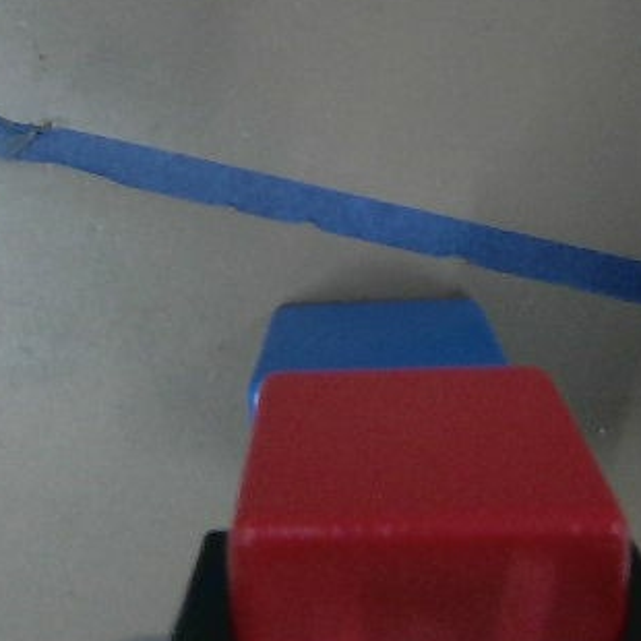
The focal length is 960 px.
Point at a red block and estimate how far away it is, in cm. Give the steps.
Position in the image: (431, 548)
Endpoints: (230, 548), (629, 548)
Size in pixels = 629 - 230 = 399 px
Actual size ≈ 5.1 cm
Depth = focal length × actual size / size in pixels = 960 × 5.1 / 399 = 12.3 cm
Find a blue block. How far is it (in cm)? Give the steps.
Position in the image: (400, 331)
Endpoints: (259, 361), (485, 317)
Size in pixels = √((485 - 259)² + (361 - 317)²) = 230 px
Actual size ≈ 5.1 cm
Depth = focal length × actual size / size in pixels = 960 × 5.1 / 230 = 21.3 cm
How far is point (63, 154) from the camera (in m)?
0.217
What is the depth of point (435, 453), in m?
0.137
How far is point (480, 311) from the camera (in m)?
0.214
